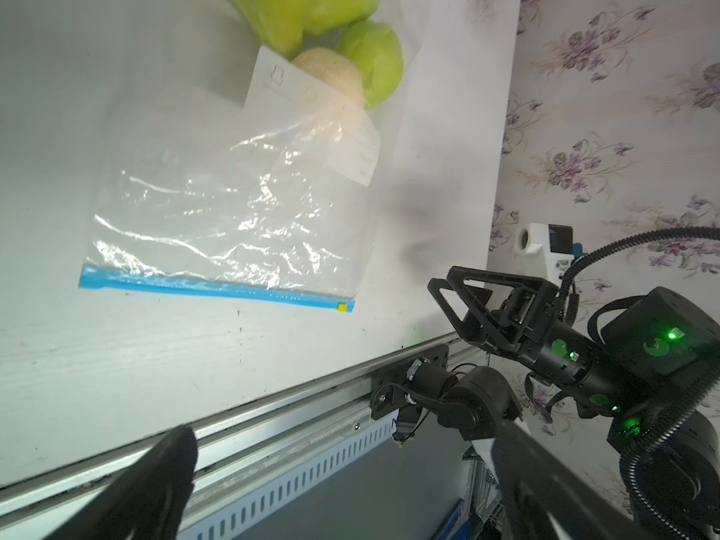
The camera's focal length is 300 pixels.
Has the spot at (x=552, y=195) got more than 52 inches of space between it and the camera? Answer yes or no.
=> No
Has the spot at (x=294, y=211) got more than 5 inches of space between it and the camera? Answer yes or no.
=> Yes
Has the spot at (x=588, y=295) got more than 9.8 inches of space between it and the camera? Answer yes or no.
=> Yes
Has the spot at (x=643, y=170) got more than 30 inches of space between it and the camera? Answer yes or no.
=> No
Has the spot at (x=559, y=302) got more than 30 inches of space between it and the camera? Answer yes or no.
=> No
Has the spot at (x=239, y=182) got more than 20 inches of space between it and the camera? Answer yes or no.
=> No
